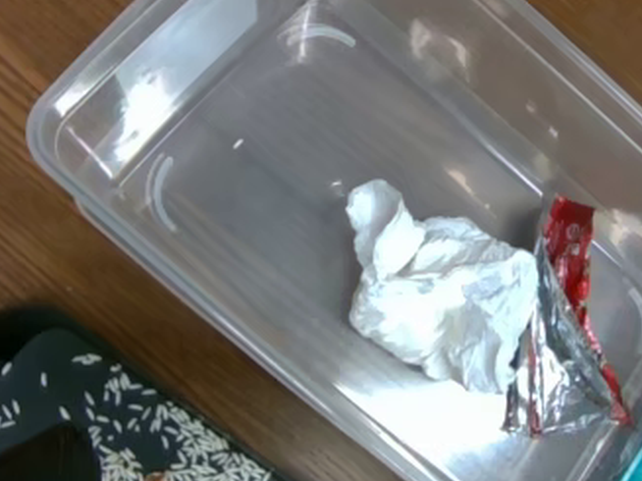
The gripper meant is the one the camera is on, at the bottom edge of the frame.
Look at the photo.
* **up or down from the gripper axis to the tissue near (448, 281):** Down
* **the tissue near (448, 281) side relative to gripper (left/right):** Right
